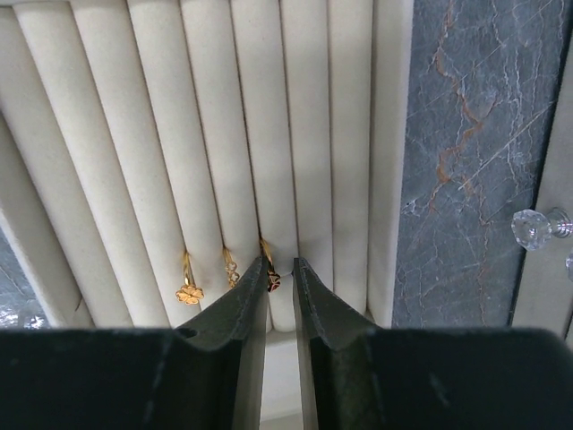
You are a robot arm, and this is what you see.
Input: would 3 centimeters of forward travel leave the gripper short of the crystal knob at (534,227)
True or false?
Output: false
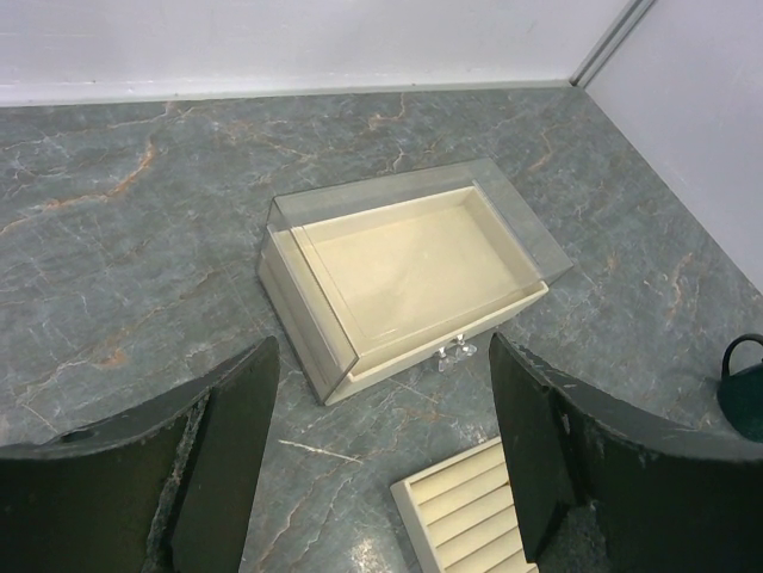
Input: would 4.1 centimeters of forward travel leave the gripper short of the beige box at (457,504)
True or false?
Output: false
